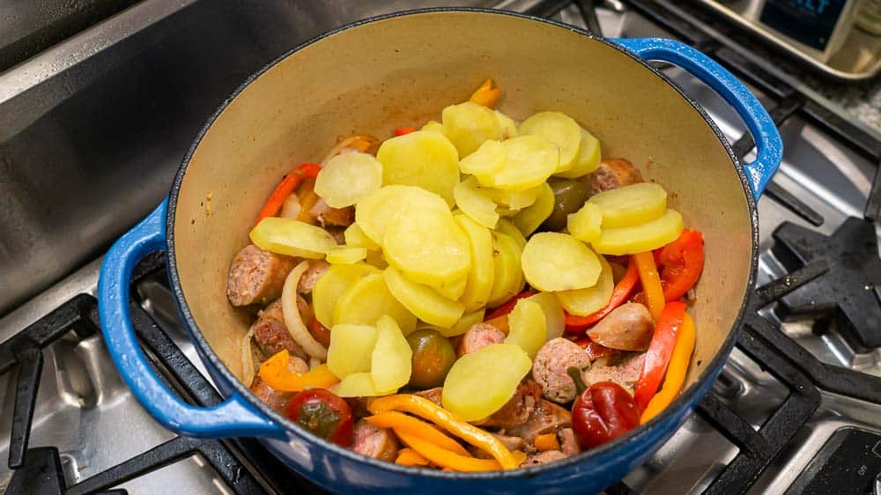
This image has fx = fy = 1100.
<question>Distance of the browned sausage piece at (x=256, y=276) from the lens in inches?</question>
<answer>21.2 inches</answer>
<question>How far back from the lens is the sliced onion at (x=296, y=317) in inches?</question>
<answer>21.0 inches</answer>
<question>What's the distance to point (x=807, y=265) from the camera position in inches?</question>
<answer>23.3 inches</answer>
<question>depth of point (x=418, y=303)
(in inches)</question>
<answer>19.7 inches</answer>
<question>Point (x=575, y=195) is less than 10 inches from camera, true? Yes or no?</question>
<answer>no</answer>
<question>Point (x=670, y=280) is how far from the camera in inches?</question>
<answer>21.4 inches</answer>
